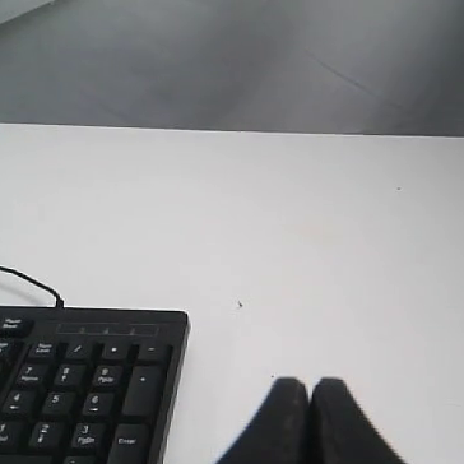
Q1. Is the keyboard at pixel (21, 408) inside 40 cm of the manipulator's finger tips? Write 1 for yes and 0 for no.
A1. 1

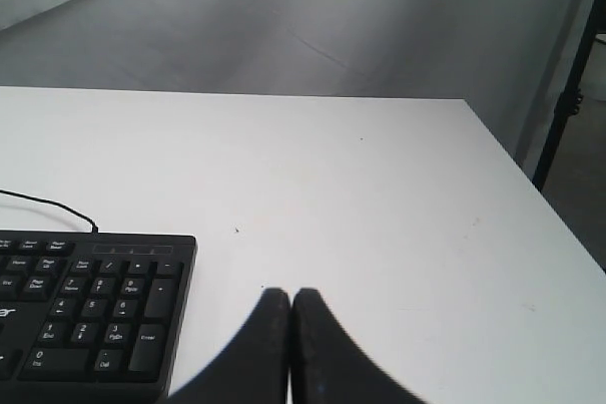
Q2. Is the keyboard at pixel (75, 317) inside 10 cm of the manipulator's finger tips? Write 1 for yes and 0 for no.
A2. 0

